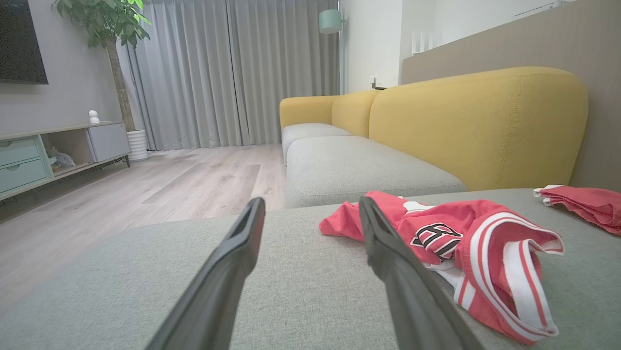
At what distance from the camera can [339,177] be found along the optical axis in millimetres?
759

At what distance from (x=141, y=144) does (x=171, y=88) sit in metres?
1.037

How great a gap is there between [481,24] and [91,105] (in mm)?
3580

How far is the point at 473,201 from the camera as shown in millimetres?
273

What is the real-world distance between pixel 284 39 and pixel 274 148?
1.600 m

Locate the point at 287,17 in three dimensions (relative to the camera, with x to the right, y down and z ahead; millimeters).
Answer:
(-328, -2363, 3296)

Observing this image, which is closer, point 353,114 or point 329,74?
point 353,114

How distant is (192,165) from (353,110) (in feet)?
5.782

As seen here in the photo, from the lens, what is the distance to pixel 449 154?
0.892 meters

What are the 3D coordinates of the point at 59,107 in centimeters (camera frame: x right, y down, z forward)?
(-235.4, -72.8, 210.3)

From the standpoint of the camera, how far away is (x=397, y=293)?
2.74 inches

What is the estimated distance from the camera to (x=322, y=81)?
11.884 ft

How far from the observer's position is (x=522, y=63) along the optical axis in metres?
0.893

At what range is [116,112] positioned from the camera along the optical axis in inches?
112.87

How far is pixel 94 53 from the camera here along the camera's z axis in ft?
8.384

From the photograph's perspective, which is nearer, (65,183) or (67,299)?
(67,299)

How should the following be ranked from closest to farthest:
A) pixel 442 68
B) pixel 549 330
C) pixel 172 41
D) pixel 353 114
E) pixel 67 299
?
pixel 549 330 → pixel 67 299 → pixel 442 68 → pixel 353 114 → pixel 172 41

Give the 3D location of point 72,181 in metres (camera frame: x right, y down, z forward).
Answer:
(-2.208, -0.034, 2.102)

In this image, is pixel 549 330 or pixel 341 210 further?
pixel 341 210

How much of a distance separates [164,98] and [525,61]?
12.979 feet

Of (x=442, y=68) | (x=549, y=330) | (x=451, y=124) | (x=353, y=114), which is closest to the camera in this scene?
(x=549, y=330)

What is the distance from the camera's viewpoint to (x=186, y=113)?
349.4cm

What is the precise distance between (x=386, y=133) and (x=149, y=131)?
355.3cm
